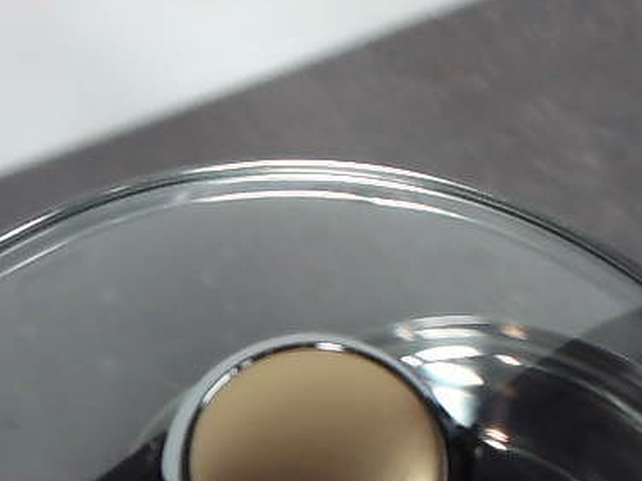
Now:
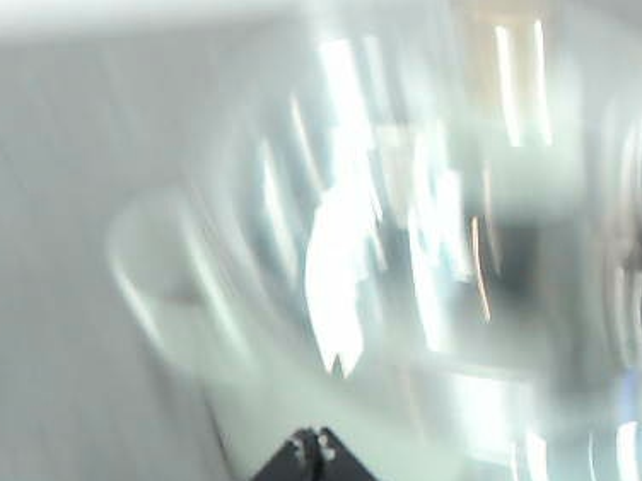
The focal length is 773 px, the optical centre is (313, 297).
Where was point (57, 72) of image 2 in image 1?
hidden
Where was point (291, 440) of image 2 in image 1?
on the gripper
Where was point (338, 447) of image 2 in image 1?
on the gripper
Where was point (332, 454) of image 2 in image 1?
on the gripper
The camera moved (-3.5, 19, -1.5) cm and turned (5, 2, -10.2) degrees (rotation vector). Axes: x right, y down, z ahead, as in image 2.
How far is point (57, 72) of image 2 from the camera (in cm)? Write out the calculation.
Match in image 1: hidden, so can't triangulate
Estimated depth ≈ 67.5 cm
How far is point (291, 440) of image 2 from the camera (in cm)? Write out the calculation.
Match in image 1: it moves with the camera, so can't triangulate
Estimated depth ≈ 12.6 cm
